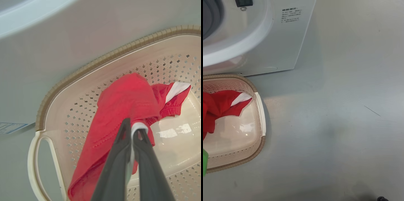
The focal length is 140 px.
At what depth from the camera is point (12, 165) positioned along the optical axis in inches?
13.27

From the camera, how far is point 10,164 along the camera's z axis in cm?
33.9

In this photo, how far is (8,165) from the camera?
1.111ft

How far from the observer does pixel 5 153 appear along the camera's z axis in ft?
1.137
